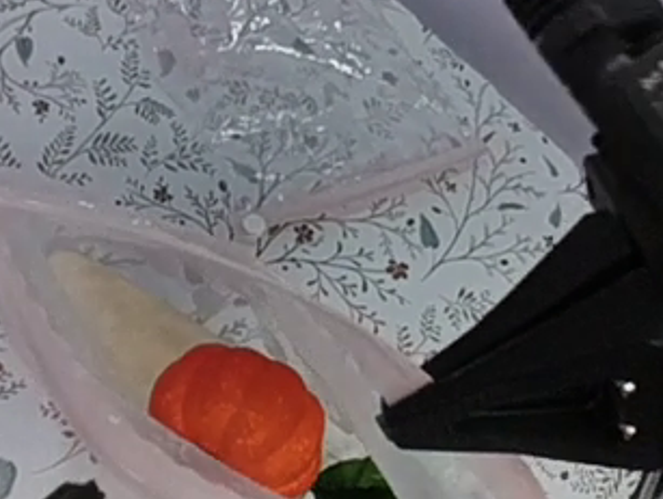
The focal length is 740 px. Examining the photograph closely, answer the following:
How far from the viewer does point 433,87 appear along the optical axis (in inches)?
27.01

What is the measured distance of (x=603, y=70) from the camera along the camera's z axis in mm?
112

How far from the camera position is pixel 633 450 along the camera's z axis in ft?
0.60

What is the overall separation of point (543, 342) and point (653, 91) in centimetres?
7.6

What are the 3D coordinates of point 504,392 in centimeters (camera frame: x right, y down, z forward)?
(4.2, 3.6, 17.6)

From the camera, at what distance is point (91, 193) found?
0.49 meters

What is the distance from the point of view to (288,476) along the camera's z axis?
0.31m

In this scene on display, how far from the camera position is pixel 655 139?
0.12m

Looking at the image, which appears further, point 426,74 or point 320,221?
point 426,74

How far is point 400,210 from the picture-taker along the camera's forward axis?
58.6 centimetres

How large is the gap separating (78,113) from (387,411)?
40.8 centimetres

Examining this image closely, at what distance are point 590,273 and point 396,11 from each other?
1.998 ft

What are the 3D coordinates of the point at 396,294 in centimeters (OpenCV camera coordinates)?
(4.7, 3.3, 54.0)

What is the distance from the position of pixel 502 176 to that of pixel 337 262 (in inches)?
8.04

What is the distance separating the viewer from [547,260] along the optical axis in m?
0.18

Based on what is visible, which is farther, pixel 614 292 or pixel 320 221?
pixel 320 221

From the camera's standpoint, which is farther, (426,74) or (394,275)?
(426,74)

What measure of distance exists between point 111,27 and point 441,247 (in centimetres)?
32.5

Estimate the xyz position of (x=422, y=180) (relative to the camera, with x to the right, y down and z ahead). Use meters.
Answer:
(0.076, -0.058, 0.613)

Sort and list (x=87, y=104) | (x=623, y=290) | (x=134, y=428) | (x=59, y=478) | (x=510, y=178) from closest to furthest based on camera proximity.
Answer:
(x=623, y=290)
(x=134, y=428)
(x=59, y=478)
(x=87, y=104)
(x=510, y=178)

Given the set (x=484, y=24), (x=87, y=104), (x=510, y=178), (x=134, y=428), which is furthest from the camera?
(x=484, y=24)

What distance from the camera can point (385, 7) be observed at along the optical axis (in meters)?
0.73

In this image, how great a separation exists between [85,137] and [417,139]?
0.29 m
